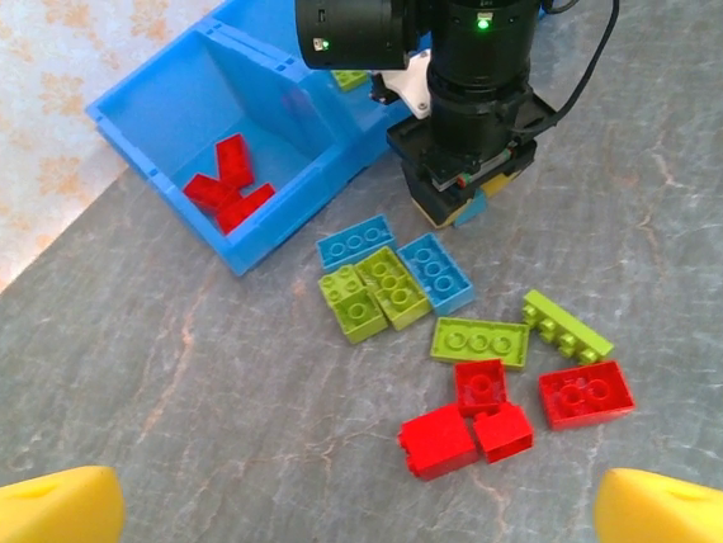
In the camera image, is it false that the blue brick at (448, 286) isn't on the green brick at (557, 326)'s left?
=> Yes.
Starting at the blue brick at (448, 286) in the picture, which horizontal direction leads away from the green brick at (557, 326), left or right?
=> Left.
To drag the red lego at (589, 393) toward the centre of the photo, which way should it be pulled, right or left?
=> Left.
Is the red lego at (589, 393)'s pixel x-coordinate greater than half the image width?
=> Yes.
